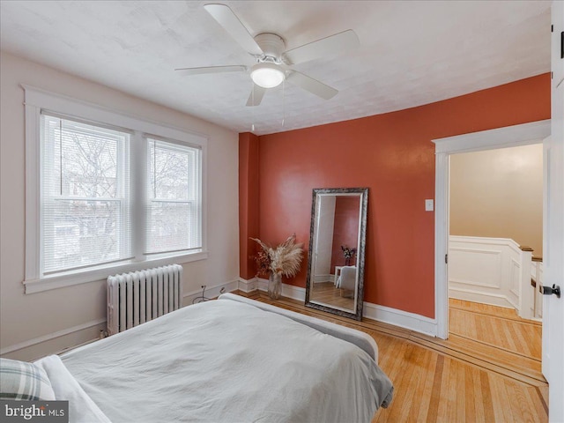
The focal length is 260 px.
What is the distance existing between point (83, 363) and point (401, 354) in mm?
2513

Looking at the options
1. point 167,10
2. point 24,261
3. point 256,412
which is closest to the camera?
point 256,412

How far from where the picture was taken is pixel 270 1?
148cm

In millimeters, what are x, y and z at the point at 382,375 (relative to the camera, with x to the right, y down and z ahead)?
(561, 921, 1447)

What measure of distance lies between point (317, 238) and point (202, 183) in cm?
179

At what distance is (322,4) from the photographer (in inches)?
59.0

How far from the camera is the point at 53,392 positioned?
3.11ft

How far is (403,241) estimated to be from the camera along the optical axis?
3.05m

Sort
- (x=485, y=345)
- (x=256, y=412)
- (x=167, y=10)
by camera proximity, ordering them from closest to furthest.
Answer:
(x=256, y=412)
(x=167, y=10)
(x=485, y=345)

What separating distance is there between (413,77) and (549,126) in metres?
1.18

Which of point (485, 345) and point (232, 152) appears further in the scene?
point (232, 152)

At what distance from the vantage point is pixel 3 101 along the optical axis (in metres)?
2.03

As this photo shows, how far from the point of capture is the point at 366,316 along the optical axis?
10.8ft

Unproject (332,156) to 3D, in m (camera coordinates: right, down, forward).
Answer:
(0.70, -0.77, 3.59)

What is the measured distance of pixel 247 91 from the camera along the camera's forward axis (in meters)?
2.61

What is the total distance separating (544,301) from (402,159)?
1.80m

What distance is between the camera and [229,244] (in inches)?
160

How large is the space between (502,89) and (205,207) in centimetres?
354

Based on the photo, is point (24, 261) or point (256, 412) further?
point (24, 261)

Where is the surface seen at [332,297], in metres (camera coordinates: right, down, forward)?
(0.68, 1.16, 3.48)

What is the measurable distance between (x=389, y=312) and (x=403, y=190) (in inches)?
58.0

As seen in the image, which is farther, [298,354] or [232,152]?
[232,152]

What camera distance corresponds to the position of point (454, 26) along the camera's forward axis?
1.66m
